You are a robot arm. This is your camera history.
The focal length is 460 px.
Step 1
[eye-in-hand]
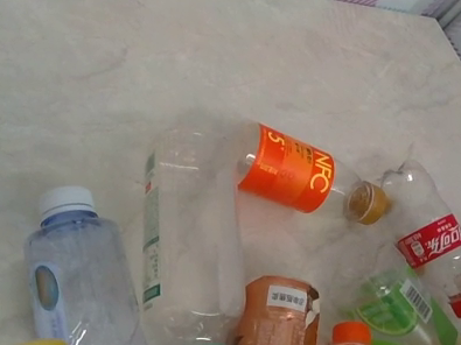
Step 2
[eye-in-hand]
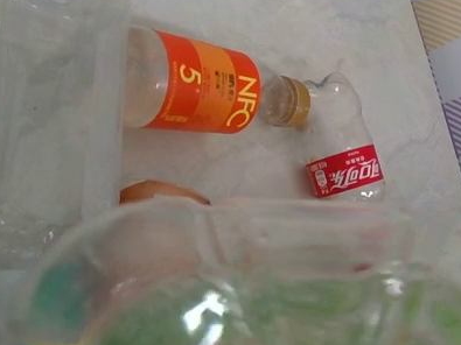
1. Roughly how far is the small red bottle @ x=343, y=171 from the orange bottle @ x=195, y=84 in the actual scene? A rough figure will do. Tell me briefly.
15 cm or so.
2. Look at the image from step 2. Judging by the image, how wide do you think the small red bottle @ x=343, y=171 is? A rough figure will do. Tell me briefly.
Roughly 6 cm.
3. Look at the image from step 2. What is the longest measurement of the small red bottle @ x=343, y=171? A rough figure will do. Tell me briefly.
Somewhere around 10 cm.
